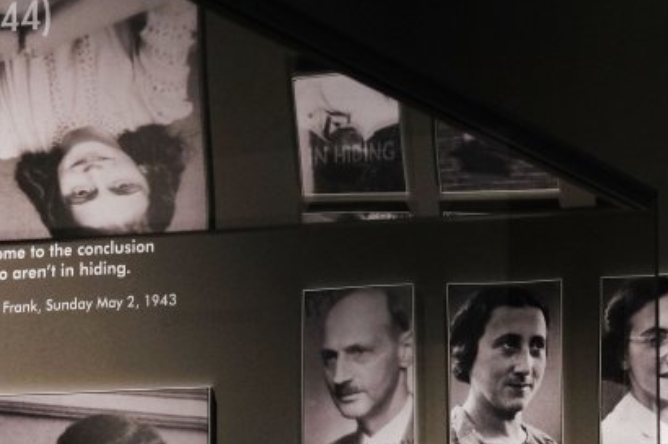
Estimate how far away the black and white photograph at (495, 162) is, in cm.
206.8
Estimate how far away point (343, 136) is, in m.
1.74
